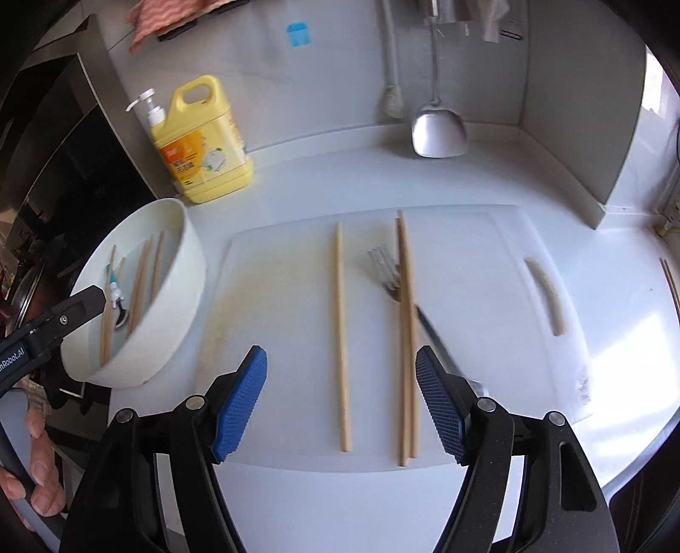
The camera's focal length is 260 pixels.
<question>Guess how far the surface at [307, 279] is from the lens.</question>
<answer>Around 265 millimetres.</answer>
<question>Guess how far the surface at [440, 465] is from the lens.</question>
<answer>Around 155 millimetres.</answer>
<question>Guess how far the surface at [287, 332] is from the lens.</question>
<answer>Around 236 millimetres.</answer>
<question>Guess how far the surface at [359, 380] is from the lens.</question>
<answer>Around 201 millimetres.</answer>
